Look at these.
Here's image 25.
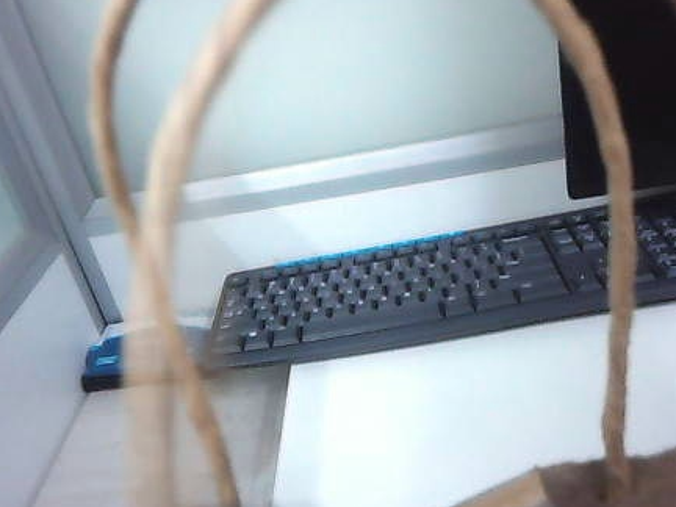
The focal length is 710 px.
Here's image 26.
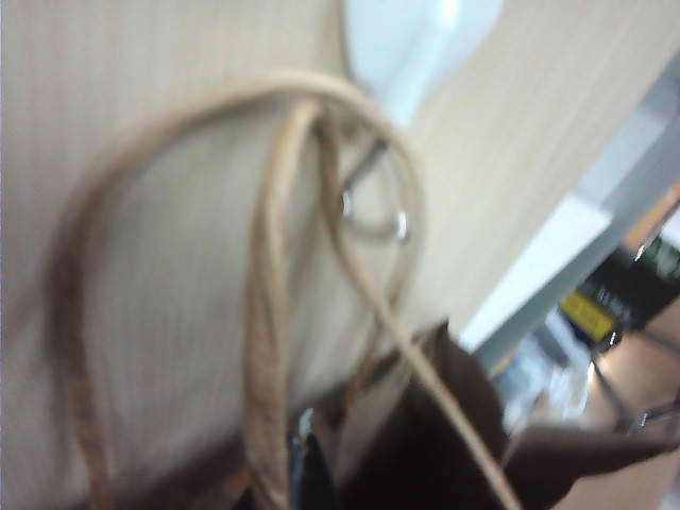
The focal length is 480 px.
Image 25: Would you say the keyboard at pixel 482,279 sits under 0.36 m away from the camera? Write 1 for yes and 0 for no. 0
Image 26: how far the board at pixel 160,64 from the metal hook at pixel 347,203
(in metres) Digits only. 0.047
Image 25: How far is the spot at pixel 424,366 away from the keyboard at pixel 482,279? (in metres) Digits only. 0.096
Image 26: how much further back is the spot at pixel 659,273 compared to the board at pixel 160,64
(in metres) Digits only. 1.090
